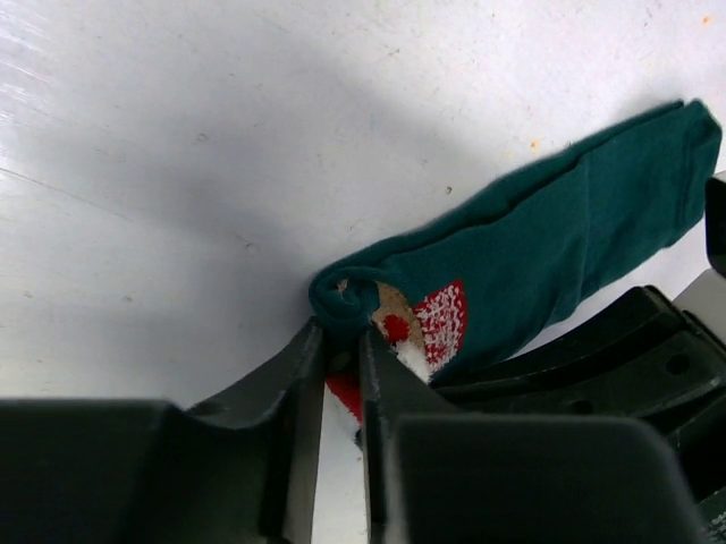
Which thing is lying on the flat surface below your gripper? A dark green, sock-like fabric item is lying on the flat surface.
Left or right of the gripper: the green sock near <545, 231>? right
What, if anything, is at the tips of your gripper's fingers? A dark green, sock-like piece of fabric with red and white patches is at my fingertips.
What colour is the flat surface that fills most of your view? The surface is whitish, light grey.
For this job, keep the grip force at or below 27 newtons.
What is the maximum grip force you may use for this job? 27 newtons
